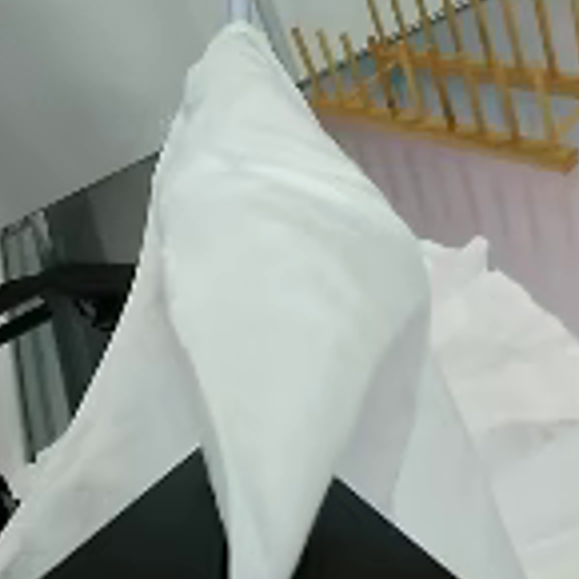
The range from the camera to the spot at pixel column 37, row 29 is 1.05 m.
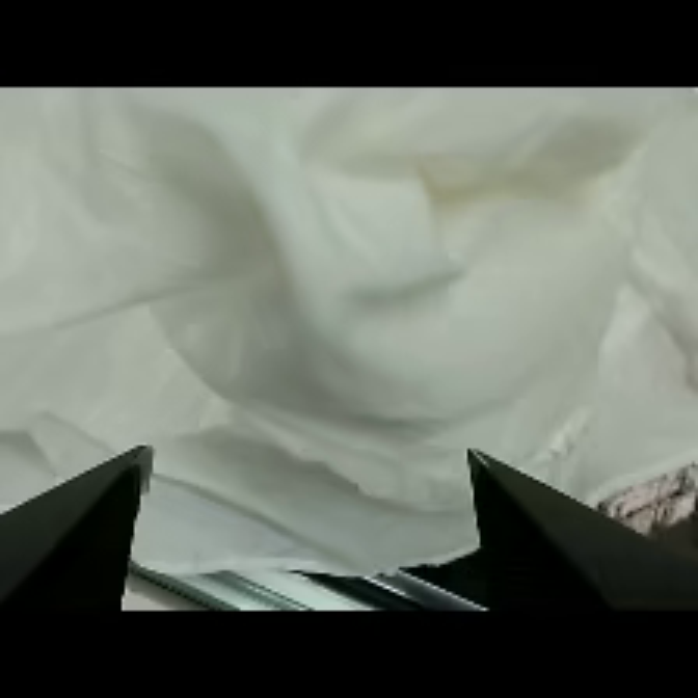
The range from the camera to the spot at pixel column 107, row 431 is 0.34 m.
